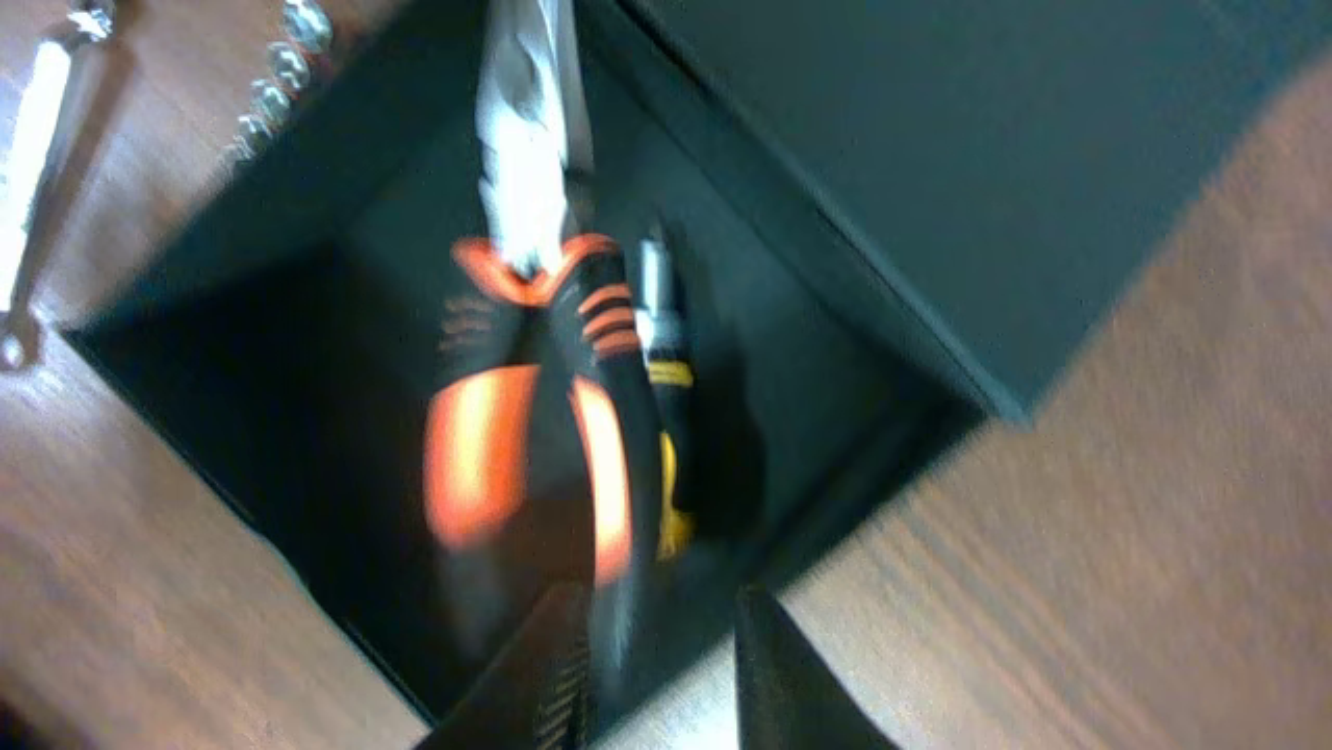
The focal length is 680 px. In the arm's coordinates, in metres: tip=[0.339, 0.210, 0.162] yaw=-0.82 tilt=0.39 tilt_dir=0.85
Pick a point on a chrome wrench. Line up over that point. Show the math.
Chrome wrench: pixel (44, 134)
Going straight down, the gripper lands at: (678, 453)
Error right in the image ≈ -0.261 m
Error up in the image ≈ 0.122 m
Image right, in the arm's axes = (cos(yaw), sin(yaw)) = (cos(-0.82), sin(-0.82)) = (0.682, -0.731)
Image up, in the arm's axes = (-sin(yaw), cos(yaw)) = (0.731, 0.682)
Move = error right × image right + error up × image up = -0.261 × (0.682, -0.731) + 0.122 × (0.731, 0.682) = (-0.089, 0.274) m
New position = tip + move = (0.339, 0.210) + (-0.089, 0.274) = (0.250, 0.484) m
Length of the move = √((-0.089)² + 0.274²) = 0.288 m
Lined up to begin with (within 0.02 m)? 0.288 ≥ 0.02, so no
